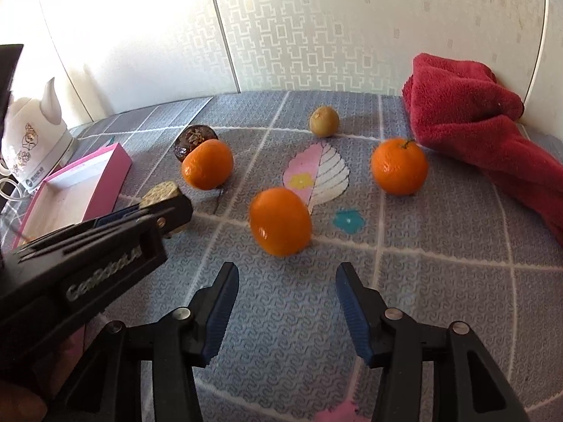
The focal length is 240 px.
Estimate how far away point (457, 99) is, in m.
0.132
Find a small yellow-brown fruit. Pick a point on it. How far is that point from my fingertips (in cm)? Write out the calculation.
Where the fingertips would meet: pixel (288, 269), depth ≈ 12.9 cm
Small yellow-brown fruit: pixel (325, 120), depth ≈ 18.6 cm
Ahead = object depth - fingertip depth = 18.6 - 12.9 = 5.7 cm
Right of the fingertips ≈ 3.1 cm
Down from the fingertips ≈ -10.4 cm
Straight-line distance = sqrt(ahead^2 + right^2 + down^2) = sqrt(5.7^2 + 3.1^2 + (-10.4)^2) = 12.3 cm
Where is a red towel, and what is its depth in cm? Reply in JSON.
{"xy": [462, 115], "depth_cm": 13.4}
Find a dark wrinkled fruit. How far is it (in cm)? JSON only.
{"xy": [195, 134], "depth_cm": 19.4}
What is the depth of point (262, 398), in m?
0.090
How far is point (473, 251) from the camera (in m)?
0.118
